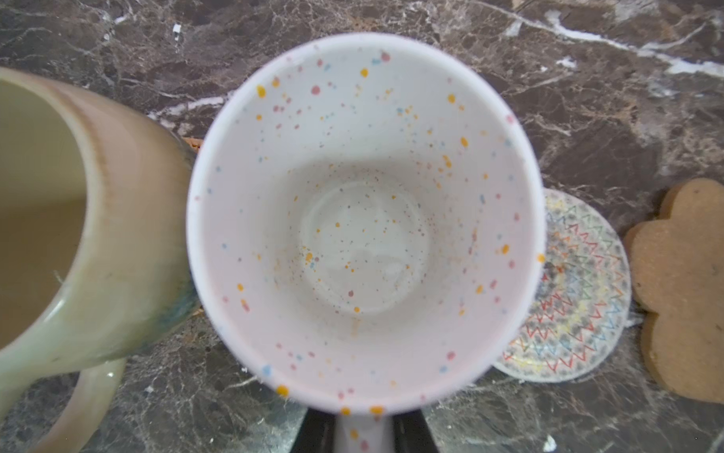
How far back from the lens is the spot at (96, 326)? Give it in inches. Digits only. 3.2
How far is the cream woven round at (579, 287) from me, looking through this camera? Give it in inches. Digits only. 6.2
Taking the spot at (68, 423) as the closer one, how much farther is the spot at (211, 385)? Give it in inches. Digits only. 1.8
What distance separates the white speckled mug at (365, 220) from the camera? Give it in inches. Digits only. 5.6
